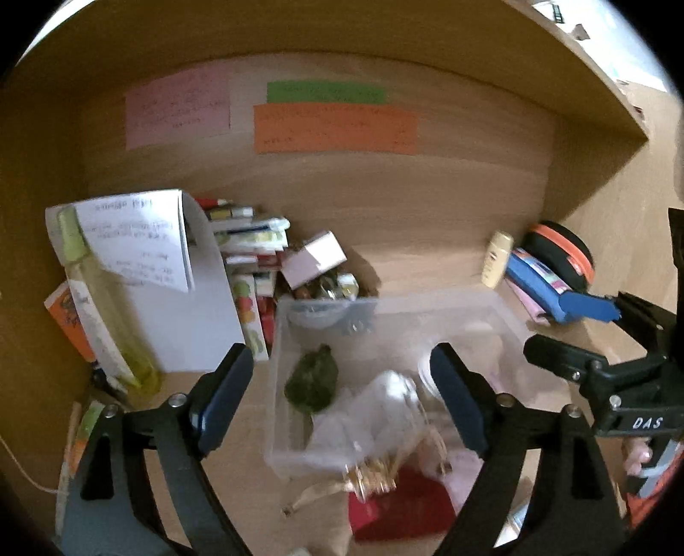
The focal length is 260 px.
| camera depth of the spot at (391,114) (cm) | 28.5 |
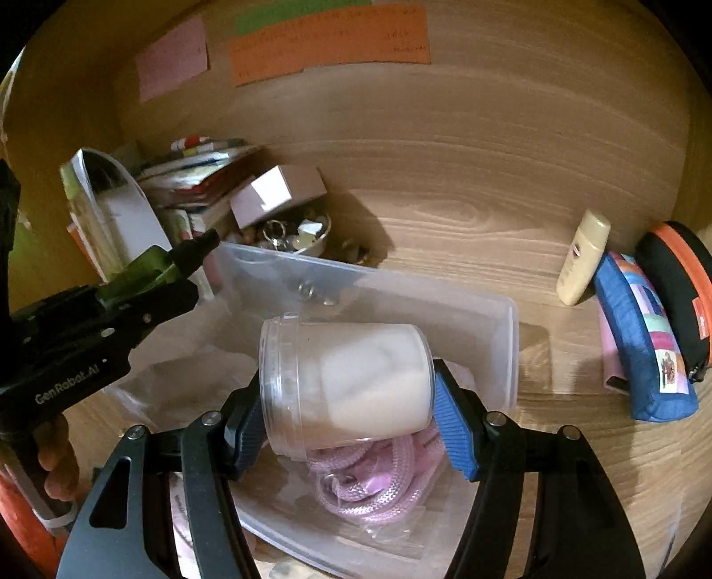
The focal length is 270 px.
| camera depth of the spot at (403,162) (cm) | 24.2 |
